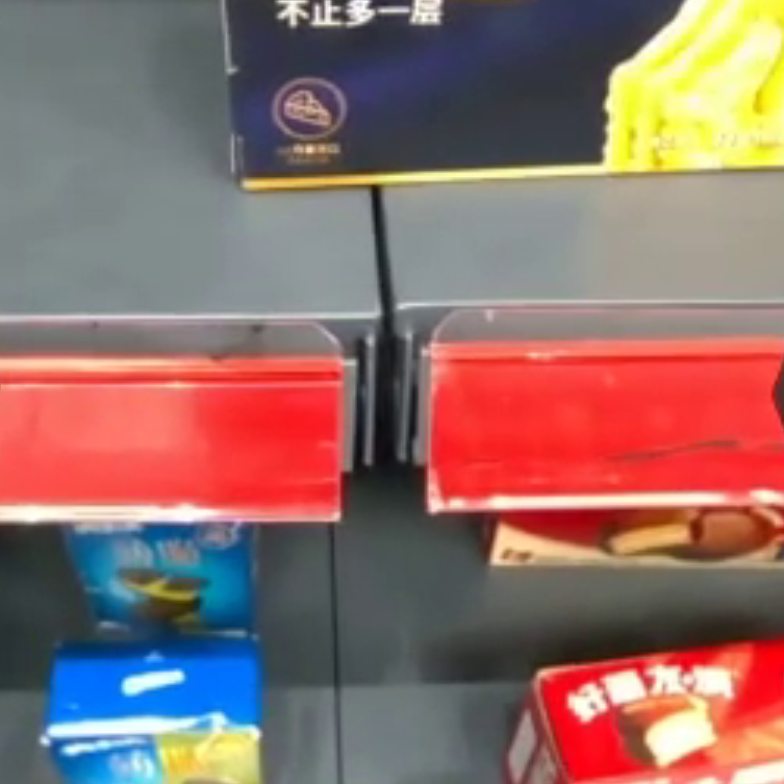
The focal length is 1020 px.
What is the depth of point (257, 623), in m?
0.607
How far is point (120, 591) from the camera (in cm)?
56.2
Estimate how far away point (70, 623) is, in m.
0.601
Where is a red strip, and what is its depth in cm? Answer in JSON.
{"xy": [132, 438], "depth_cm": 22.8}
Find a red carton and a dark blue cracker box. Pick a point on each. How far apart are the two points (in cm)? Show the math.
Red carton: pixel (688, 741), depth ≈ 46.0 cm
Dark blue cracker box: pixel (154, 704), depth ≈ 45.0 cm
Gap across the image ≈ 24.1 cm
Depth gap = 46.0 - 45.0 = 1.0 cm
Straight-line distance = √(gap across the image² + depth gap²) = √(24.1² + 1.0²) = 24.1 cm
